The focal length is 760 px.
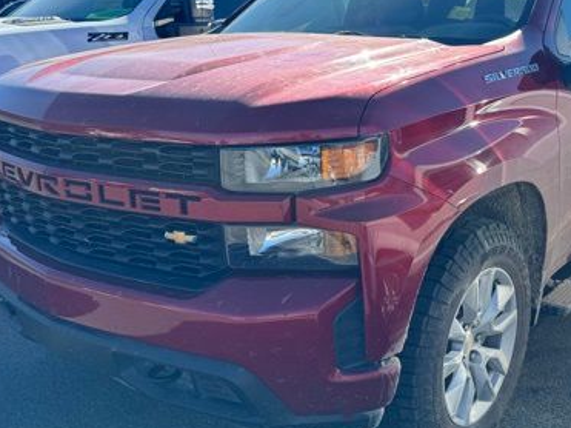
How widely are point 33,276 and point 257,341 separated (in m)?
0.95

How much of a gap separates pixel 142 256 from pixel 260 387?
571 millimetres

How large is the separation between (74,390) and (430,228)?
193cm

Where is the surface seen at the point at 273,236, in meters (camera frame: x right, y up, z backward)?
(-0.03, -0.06, -2.14)

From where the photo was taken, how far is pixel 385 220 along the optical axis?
82.0 inches

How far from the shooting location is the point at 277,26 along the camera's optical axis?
364cm

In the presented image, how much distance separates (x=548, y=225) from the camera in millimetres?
2906

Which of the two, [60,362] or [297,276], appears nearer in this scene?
[297,276]

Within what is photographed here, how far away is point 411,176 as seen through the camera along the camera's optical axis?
2.15 meters

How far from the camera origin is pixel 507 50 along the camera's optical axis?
106 inches

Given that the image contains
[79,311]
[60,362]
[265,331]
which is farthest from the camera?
[60,362]

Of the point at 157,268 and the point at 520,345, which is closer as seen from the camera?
the point at 157,268

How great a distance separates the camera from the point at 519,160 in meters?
2.56

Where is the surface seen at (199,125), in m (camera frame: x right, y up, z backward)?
(-0.24, 0.24, -2.13)

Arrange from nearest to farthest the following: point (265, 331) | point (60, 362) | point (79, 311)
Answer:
point (265, 331) → point (79, 311) → point (60, 362)

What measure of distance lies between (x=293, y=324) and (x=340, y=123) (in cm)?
56

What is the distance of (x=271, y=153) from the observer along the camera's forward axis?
2.09 m

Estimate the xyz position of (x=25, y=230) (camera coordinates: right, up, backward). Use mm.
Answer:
(-958, -61, -2900)

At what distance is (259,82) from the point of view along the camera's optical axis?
2.28 meters

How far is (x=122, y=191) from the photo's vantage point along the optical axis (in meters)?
2.32

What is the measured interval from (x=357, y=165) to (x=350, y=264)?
0.90 ft

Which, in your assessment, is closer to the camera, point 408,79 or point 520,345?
point 408,79

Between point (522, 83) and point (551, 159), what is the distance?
0.33m
